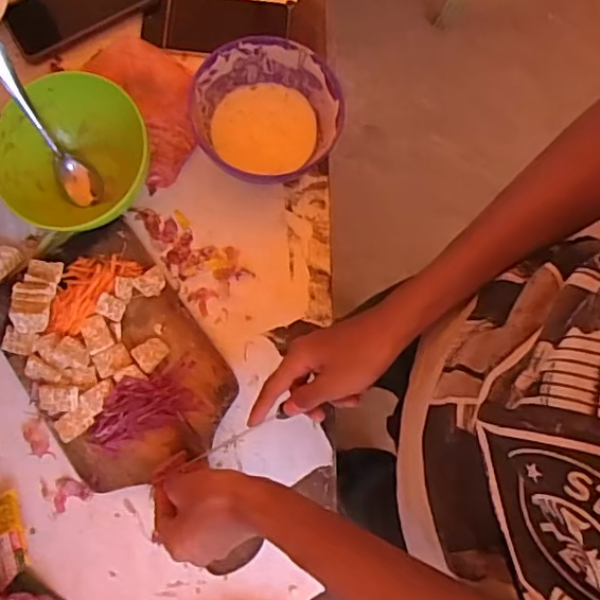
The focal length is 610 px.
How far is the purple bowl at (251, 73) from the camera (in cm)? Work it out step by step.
Opposite edges: (191, 109), (345, 109)
Actual size ≈ 16.1 cm
Size in the image = 345 − 191 = 154 px
Distance = focal length × actual size ÷ size in the image = 610 × 16.1 ÷ 154 = 63.8 cm
